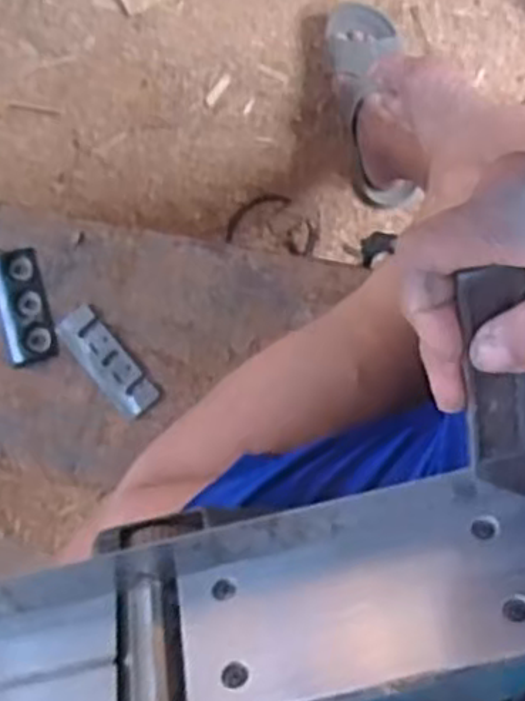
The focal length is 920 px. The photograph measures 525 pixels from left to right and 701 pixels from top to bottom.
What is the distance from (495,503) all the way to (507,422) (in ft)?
0.155

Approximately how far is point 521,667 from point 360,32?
1.048 meters

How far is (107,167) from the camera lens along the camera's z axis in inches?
51.63

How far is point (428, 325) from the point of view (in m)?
0.334

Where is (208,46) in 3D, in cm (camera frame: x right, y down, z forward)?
(-7.7, -43.2, 129.4)

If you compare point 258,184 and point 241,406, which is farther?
point 258,184

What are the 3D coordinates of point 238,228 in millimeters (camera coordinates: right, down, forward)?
(-33, -168, 1265)

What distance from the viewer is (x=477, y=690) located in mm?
370

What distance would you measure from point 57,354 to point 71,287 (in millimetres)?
47

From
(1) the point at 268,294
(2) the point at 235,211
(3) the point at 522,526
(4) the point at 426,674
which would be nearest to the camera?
(4) the point at 426,674

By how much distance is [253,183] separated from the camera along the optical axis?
4.177 ft

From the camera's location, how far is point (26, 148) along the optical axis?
4.330ft

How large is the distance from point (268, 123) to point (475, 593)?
997 millimetres

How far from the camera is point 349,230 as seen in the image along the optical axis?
1.255 meters

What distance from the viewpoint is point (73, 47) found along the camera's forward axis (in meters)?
1.309

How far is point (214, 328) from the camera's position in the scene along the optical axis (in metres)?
0.625

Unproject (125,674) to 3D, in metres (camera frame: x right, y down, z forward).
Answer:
(-0.056, 0.132, 0.386)

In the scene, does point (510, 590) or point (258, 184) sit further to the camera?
point (258, 184)

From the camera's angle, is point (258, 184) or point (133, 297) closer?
point (133, 297)

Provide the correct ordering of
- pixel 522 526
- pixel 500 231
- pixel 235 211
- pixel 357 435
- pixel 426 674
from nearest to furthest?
pixel 500 231, pixel 426 674, pixel 522 526, pixel 357 435, pixel 235 211

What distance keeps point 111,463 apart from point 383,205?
0.735 meters

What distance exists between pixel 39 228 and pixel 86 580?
0.308 meters

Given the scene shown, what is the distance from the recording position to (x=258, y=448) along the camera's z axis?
1.664 feet
